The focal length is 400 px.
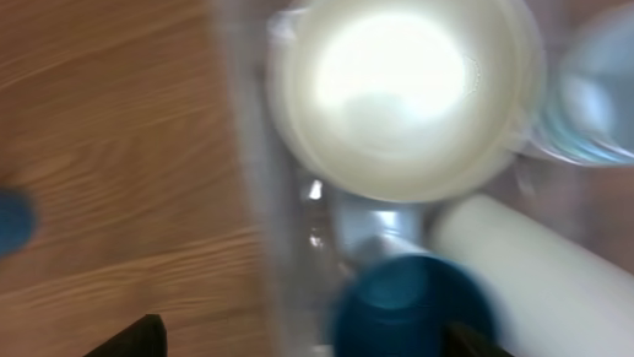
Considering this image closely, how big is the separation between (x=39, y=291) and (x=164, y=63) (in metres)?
0.271

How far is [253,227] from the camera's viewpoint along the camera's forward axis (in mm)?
381

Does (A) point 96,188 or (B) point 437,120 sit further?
(A) point 96,188

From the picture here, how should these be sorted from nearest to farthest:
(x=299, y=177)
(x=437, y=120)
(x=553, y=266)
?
(x=553, y=266), (x=437, y=120), (x=299, y=177)

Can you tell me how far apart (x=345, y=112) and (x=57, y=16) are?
313mm

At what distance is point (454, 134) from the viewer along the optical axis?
320 mm

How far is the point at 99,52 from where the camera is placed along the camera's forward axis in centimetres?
39.6

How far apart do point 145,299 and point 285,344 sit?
14.8 centimetres

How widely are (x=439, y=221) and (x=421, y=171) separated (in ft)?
0.204

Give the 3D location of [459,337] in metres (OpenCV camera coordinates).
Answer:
(0.031, 0.035, 0.086)

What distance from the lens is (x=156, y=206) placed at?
39.0cm

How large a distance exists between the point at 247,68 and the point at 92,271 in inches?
10.19

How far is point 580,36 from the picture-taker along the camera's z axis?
0.352 metres

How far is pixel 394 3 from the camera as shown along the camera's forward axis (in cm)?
31.1

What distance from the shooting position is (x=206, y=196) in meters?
0.385

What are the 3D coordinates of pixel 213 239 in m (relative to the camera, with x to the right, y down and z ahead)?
(-0.101, 0.060, 0.384)

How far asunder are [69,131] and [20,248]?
0.135 m

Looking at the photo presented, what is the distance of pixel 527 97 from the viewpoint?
0.259m

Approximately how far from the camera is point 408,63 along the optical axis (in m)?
0.335

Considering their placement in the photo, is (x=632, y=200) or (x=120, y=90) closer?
(x=632, y=200)

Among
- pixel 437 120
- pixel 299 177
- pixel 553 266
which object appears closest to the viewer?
pixel 553 266

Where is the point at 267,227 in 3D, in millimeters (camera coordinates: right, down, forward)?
(-47, 47, 379)

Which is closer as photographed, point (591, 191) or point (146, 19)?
point (591, 191)
